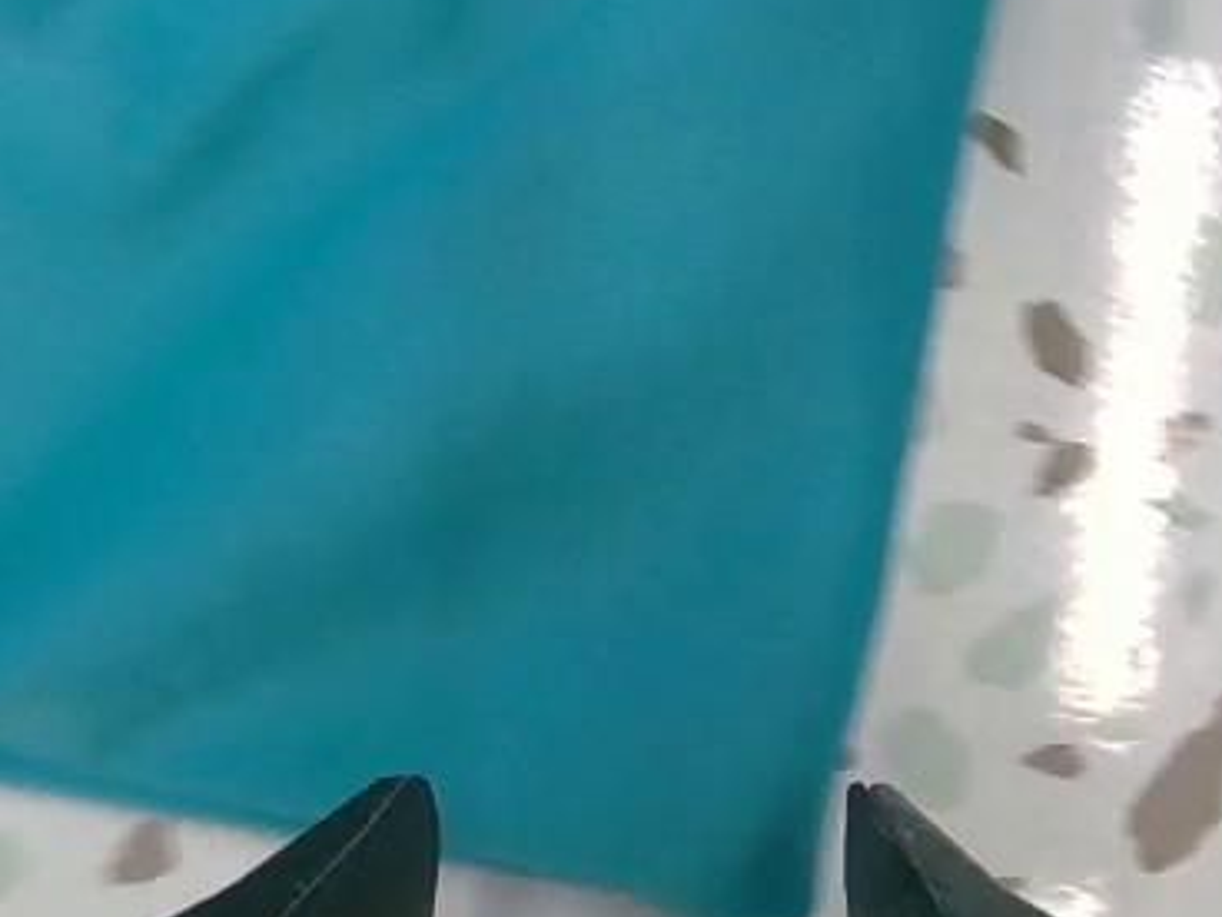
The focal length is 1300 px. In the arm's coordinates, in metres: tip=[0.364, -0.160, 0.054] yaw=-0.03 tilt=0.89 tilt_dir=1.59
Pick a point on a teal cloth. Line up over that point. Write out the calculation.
Teal cloth: pixel (277, 277)
Going straight down, the gripper lands at: (662, 779)
Error right in the image ≈ -0.055 m
Error up in the image ≈ 0.070 m
Image right, in the arm's axes = (cos(yaw), sin(yaw)) = (cos(-0.03), sin(-0.03)) = (1.000, -0.030)
Image up, in the arm's axes = (-sin(yaw), cos(yaw)) = (0.030, 1.000)
Move = error right × image right + error up × image up = -0.055 × (1.000, -0.030) + 0.070 × (0.030, 1.000) = (-0.053, 0.072) m
New position = tip + move = (0.364, -0.160) + (-0.053, 0.072) = (0.311, -0.088) m
Length of the move = √((-0.053)² + 0.072²) = 0.089 m
Lined up before moving (within 0.02 m)? 0.089 ≥ 0.02, so no
